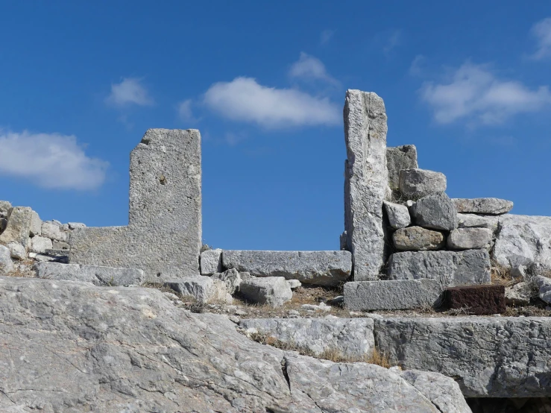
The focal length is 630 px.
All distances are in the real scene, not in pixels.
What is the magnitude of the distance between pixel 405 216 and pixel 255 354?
4.43m

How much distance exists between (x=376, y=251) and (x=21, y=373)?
523 centimetres

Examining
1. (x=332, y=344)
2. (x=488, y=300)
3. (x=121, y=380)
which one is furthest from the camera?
(x=488, y=300)

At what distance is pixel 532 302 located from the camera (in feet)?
25.2

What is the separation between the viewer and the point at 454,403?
4.53m

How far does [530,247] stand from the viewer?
8.80 m

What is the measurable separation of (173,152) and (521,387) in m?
5.14

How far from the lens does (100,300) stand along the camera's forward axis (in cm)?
442

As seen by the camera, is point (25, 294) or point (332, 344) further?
point (332, 344)

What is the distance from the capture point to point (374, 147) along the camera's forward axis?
888cm

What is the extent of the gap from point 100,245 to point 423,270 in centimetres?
431

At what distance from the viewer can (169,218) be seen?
8.43 m

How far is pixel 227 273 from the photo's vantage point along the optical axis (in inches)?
315

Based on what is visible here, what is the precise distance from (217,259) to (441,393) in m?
4.36

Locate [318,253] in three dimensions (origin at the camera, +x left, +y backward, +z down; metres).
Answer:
(-0.57, -8.27, 0.62)

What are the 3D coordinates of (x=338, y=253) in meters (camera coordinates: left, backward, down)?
(-0.82, -8.28, 0.62)

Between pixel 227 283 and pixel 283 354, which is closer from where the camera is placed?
pixel 283 354

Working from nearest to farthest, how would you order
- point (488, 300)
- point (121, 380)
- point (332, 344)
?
point (121, 380) < point (332, 344) < point (488, 300)

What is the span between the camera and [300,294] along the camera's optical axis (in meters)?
8.16

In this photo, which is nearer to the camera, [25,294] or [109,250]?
[25,294]

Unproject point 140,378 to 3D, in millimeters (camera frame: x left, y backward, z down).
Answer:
(886, -4133, 1128)

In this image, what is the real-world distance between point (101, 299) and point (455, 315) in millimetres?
4373

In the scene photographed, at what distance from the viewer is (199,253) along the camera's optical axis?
8414mm
